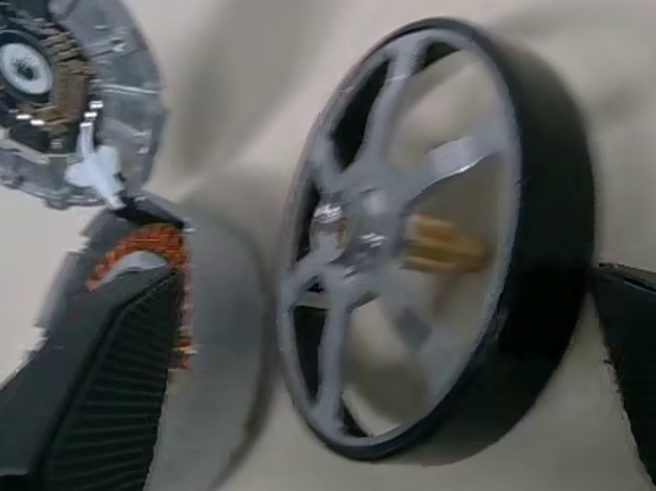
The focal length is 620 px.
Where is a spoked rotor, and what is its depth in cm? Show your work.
Location: (423, 243)
Edges: (415, 455), (461, 22)
Size in the image = sqrt((461 - 415)**2 + (455 - 22)**2) = 435 px
Physical size ~ 7.0 cm
Distance = focal length * physical size / size in the image = 620 * 7.0 / 435 = 10.0 cm
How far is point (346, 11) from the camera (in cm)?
18.2
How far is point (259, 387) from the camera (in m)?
0.16
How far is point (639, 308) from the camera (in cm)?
8.2
